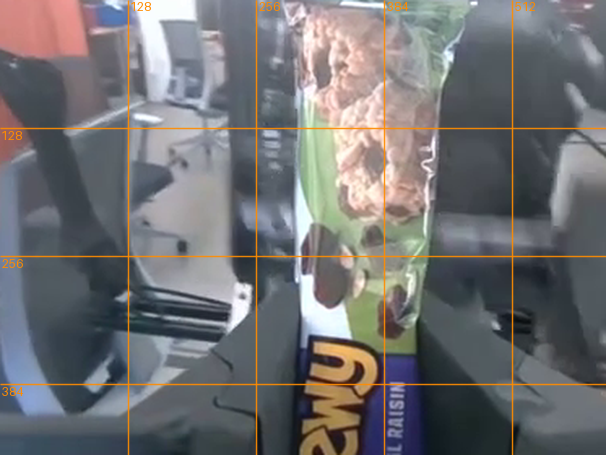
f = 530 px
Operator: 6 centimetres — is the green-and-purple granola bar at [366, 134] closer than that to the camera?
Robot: No.
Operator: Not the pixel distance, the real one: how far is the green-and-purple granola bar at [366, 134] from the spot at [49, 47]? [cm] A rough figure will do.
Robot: Approximately 303 centimetres.
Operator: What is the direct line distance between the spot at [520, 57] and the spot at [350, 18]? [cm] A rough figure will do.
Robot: Approximately 17 centimetres.
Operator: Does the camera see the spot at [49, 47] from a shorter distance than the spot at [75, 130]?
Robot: No.
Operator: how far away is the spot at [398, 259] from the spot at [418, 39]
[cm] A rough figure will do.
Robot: Approximately 4 centimetres.
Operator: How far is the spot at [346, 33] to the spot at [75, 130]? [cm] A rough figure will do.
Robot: Approximately 96 centimetres.
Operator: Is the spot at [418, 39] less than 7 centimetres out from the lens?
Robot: No.
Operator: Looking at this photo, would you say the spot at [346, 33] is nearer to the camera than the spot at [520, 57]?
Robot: Yes.
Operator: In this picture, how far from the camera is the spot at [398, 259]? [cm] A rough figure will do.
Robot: Approximately 9 centimetres.
